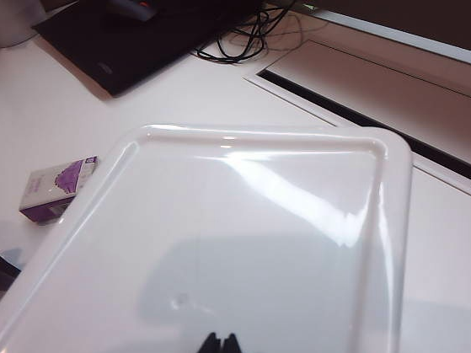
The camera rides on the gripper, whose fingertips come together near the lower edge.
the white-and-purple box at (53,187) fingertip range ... 14.0 in
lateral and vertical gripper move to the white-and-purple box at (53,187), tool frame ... left: 8.0 in, then down: 4.3 in
